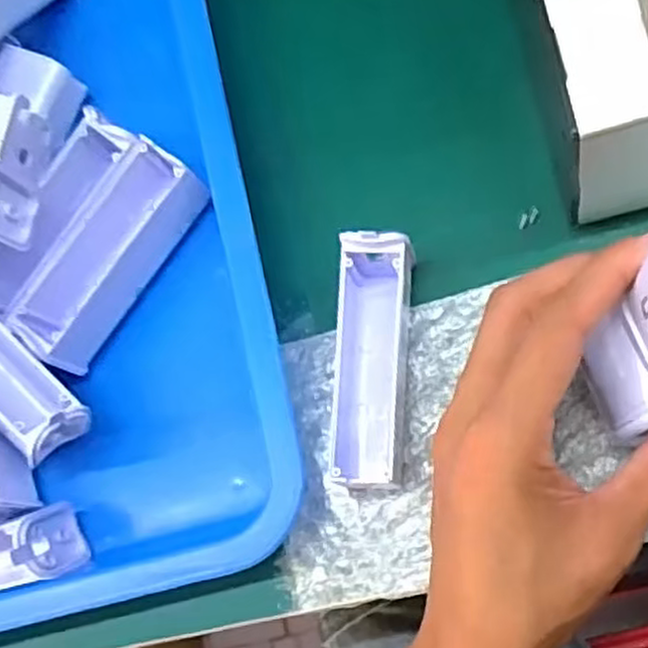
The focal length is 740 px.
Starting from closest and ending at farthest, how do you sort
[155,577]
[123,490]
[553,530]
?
[553,530] → [155,577] → [123,490]

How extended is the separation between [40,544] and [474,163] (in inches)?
9.92

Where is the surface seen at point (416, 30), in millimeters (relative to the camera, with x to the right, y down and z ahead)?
(47, -133, 377)

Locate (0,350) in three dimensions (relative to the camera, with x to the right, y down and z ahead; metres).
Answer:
(-0.134, 0.015, 0.358)

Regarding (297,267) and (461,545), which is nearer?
(461,545)

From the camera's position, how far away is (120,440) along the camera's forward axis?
0.359 m

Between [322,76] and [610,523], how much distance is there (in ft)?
0.830

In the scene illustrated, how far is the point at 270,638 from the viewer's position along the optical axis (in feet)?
3.177

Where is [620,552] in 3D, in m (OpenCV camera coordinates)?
(0.098, 0.076, 0.228)

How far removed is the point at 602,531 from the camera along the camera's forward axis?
8.98 inches

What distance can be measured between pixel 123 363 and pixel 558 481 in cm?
21.3

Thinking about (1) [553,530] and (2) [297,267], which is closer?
(1) [553,530]

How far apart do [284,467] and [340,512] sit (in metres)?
0.035

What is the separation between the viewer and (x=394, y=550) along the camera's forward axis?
304mm

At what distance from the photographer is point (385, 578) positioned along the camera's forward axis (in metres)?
0.301

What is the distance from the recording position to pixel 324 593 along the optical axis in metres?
0.308

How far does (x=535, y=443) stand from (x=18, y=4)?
0.315m

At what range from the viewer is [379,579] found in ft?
0.991

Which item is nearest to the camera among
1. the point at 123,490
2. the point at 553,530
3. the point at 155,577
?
the point at 553,530

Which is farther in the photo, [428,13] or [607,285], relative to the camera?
[428,13]

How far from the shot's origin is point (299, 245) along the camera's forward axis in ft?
1.196

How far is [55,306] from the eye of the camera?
1.188ft

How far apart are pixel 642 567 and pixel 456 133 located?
27.71 inches
